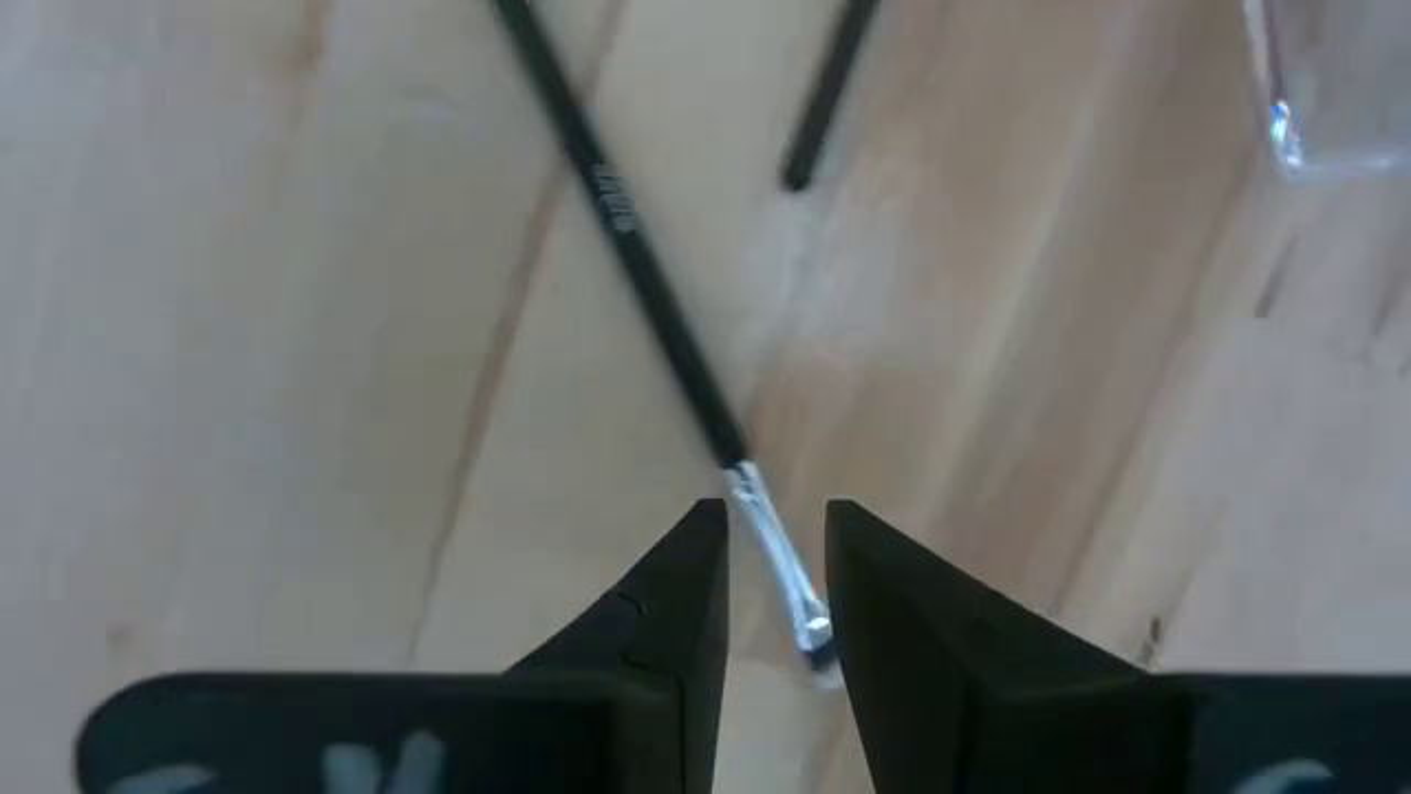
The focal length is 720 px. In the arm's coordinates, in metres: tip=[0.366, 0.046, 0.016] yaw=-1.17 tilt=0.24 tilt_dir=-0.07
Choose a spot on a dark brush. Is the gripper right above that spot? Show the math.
Dark brush: pixel (629, 232)
Going straight down, the gripper lands at: (749, 480)
Offset right in the picture ≈ -0.023 m
Offset up in the picture ≈ 0.044 m
Picture right, in the arm's axes = (cos(yaw), sin(yaw)) = (cos(-1.17), sin(-1.17)) = (0.390, -0.921)
Picture up, in the arm's axes = (-sin(yaw), cos(yaw)) = (0.921, 0.390)
Move = offset right * picture right + offset up * picture up = -0.023 * (0.390, -0.921) + 0.044 * (0.921, 0.390) = (0.032, 0.038) m
New position = tip + move = (0.366, 0.046) + (0.032, 0.038) = (0.398, 0.084) m
Distance to move = sqrt(0.032^2 + 0.038^2) = 0.050 m
Lined up (within 0.02 m)? 0.050 >= 0.02, so no
